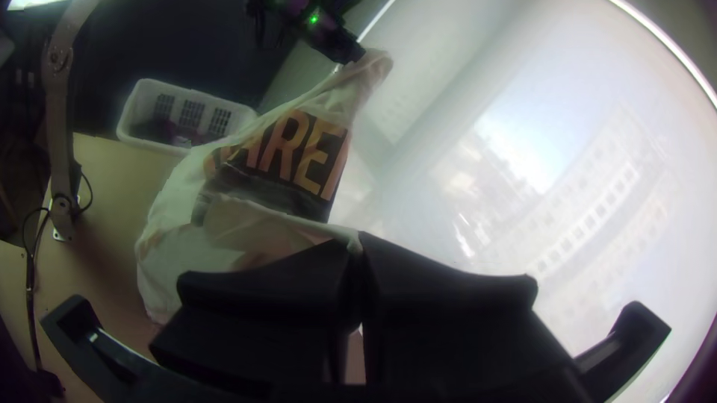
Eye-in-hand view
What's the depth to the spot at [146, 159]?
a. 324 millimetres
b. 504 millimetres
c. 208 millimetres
b
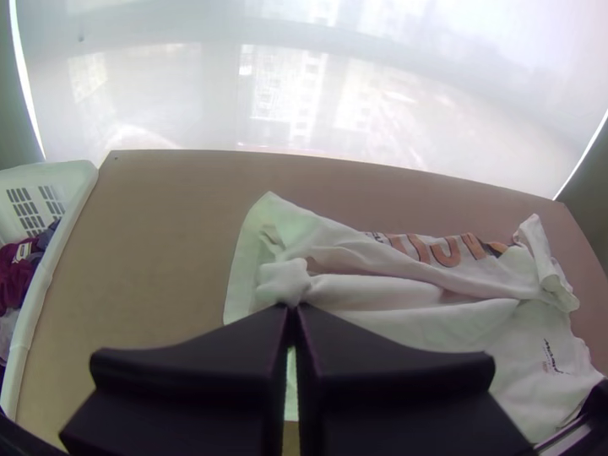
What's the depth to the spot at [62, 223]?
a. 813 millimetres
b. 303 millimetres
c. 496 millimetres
b
